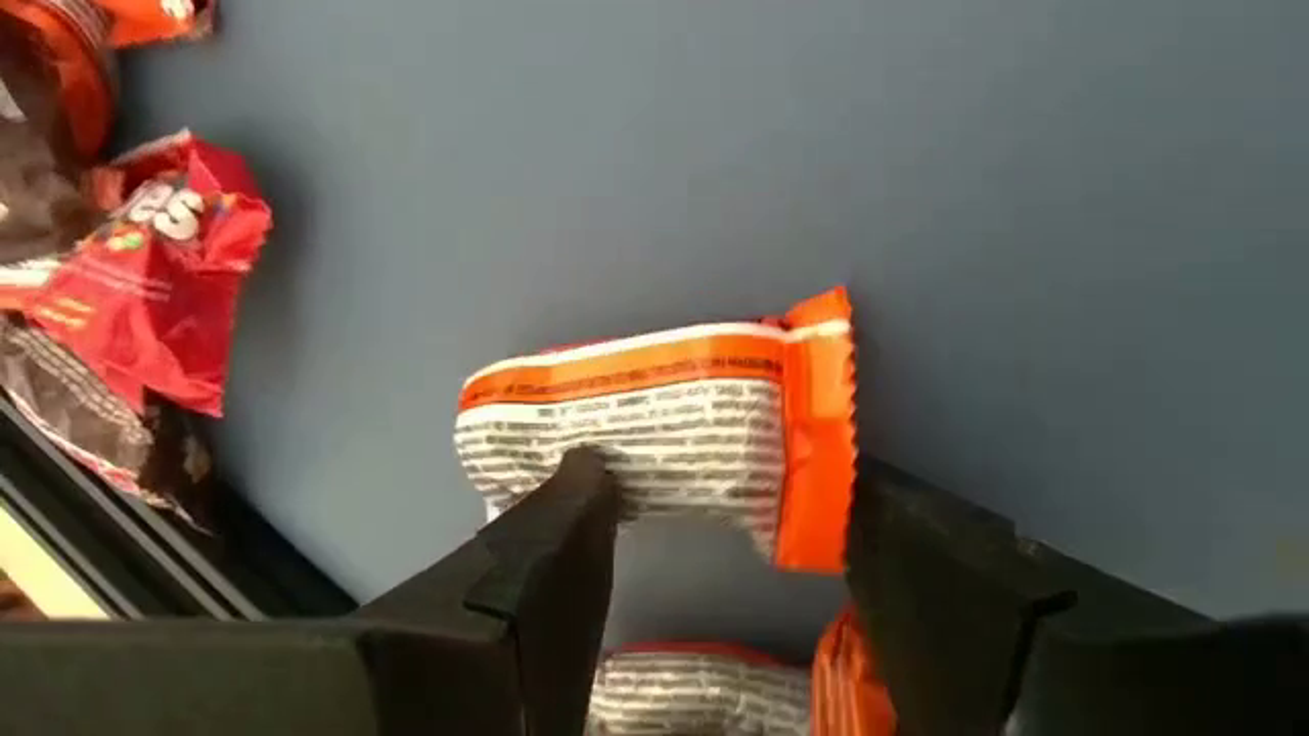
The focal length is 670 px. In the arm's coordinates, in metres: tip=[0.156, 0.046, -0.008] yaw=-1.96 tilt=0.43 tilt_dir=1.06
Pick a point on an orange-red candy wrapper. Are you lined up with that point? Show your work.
Orange-red candy wrapper: pixel (710, 405)
Spot straight below the gripper: (721, 490)
Offset right in the picture ≈ 0.002 m
Offset up in the picture ≈ 0.019 m
Picture right, in the arm's axes = (cos(yaw), sin(yaw)) = (cos(-1.96), sin(-1.96)) = (-0.379, -0.925)
Picture up, in the arm's axes = (-sin(yaw), cos(yaw)) = (0.925, -0.379)
Move = offset right * picture right + offset up * picture up = 0.002 * (-0.379, -0.925) + 0.019 * (0.925, -0.379) = (0.017, -0.009) m
Goal = tip + move = (0.156, 0.046) + (0.017, -0.009) = (0.173, 0.037) m
Distance to move = sqrt(0.017^2 + (-0.009)^2) = 0.019 m
Lined up (within 0.02 m)? 0.019 < 0.02, so yes
